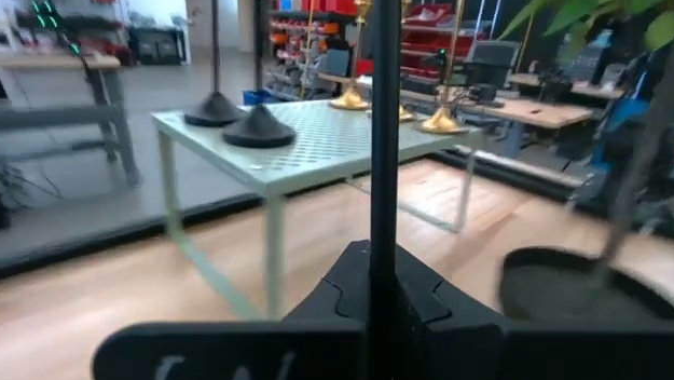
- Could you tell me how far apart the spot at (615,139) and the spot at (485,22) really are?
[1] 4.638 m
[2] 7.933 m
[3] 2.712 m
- [1] 4.638 m
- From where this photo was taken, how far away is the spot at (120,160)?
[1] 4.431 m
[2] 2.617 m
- [2] 2.617 m
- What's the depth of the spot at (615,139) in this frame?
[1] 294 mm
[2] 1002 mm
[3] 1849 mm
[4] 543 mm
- [4] 543 mm
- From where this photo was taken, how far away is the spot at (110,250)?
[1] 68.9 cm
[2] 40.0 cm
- [2] 40.0 cm
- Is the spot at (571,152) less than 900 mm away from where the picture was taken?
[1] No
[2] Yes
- [1] No
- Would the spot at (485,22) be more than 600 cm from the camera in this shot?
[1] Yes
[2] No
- [2] No
